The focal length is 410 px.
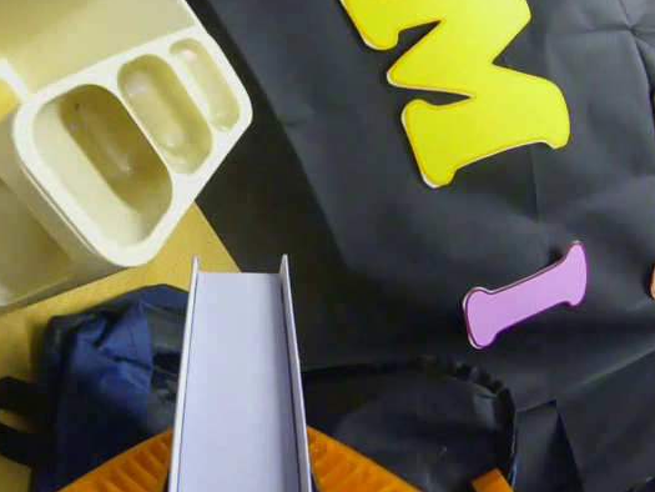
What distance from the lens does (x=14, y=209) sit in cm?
13.9

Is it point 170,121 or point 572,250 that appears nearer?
point 170,121

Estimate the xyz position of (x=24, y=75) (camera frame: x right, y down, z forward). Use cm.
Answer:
(-25.6, -18.3, 24.2)

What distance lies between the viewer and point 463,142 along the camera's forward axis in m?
0.554

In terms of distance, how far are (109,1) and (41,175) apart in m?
0.224

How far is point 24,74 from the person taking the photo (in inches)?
9.52

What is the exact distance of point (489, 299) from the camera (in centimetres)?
66.3

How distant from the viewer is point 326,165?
54.8cm

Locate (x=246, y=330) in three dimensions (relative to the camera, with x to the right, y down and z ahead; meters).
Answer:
(-0.028, 0.034, 0.133)

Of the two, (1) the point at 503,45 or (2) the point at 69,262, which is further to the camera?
(1) the point at 503,45

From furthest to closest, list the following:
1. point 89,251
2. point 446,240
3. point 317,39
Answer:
point 446,240 → point 317,39 → point 89,251

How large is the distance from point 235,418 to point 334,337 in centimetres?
61.1

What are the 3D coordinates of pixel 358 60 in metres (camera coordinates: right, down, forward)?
(0.054, -0.282, 0.480)

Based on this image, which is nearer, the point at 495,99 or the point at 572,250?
the point at 495,99

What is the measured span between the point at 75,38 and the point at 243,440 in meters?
0.348

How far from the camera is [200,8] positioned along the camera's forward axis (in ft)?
1.274

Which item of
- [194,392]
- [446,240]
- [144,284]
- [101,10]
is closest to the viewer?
[194,392]

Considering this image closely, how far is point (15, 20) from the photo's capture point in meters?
0.199

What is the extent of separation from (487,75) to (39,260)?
1.954 ft

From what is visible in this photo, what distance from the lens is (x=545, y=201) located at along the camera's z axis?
0.614m

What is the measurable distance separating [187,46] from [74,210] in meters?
0.194

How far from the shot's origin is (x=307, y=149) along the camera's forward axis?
1.737 feet

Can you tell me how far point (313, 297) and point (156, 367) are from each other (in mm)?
411
